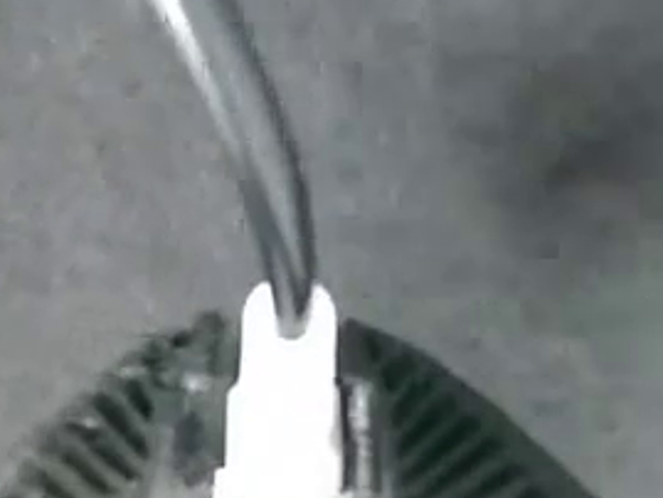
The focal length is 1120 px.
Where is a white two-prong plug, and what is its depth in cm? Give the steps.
Position in the image: (282, 477)
Edges: (225, 456), (341, 456)
Apparent size = 341 - 225 = 116 px
True size ≈ 1.2 cm
Depth = focal length × true size / apparent size = 1120 × 1.2 / 116 = 11.6 cm
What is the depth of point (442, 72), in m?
0.15
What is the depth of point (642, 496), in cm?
20.1
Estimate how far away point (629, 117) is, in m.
0.15
